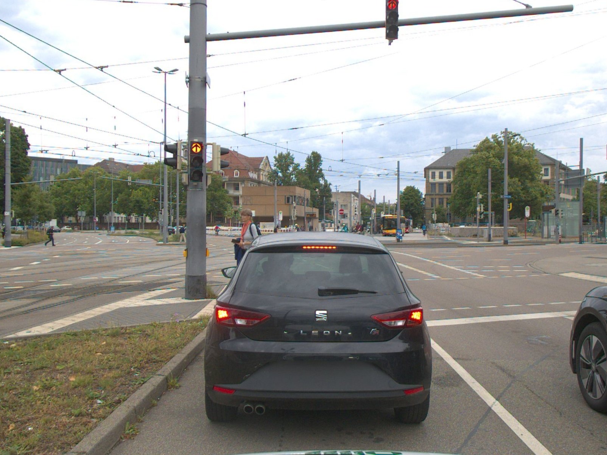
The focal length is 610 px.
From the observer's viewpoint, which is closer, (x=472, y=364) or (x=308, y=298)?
(x=308, y=298)

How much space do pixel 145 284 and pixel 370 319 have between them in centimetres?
1426

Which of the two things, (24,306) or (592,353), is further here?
(24,306)

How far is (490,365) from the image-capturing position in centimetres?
694

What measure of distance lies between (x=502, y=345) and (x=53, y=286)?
1282cm

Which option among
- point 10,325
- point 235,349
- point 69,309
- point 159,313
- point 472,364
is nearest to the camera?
point 235,349

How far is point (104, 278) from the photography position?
19372 mm

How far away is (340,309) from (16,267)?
24276 mm

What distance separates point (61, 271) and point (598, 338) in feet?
68.4

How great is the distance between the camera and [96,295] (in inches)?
572

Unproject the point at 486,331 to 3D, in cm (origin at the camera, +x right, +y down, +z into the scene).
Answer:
(280, 151, 929)

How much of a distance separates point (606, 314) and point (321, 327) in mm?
2627

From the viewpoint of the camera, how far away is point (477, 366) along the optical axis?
6.94 meters

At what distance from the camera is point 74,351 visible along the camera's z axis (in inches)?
280

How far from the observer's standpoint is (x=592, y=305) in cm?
537

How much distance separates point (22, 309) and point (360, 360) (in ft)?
32.7

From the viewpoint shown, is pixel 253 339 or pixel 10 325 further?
pixel 10 325

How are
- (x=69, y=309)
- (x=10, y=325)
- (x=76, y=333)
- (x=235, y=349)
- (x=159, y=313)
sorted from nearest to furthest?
(x=235, y=349) → (x=76, y=333) → (x=10, y=325) → (x=159, y=313) → (x=69, y=309)

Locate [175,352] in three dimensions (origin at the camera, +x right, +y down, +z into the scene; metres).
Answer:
(-1.42, 1.33, 6.85)

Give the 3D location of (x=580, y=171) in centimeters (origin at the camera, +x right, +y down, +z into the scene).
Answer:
(2373, -458, 5174)

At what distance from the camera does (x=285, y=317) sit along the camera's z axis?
4215 millimetres

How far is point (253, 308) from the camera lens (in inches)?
165

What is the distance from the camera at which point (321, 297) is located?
419 centimetres
